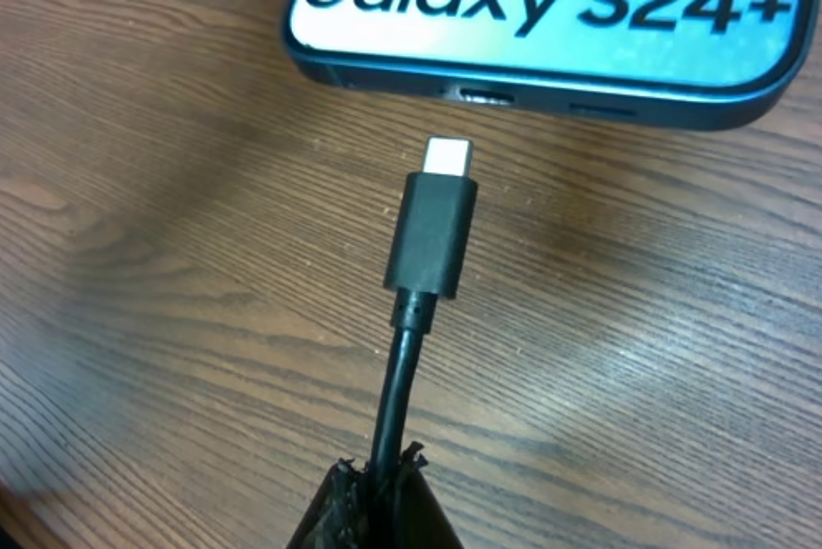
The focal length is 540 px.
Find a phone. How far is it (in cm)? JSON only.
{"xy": [662, 63], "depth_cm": 6.9}
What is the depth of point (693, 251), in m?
0.223
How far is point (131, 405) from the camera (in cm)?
32.1
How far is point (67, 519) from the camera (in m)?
0.323
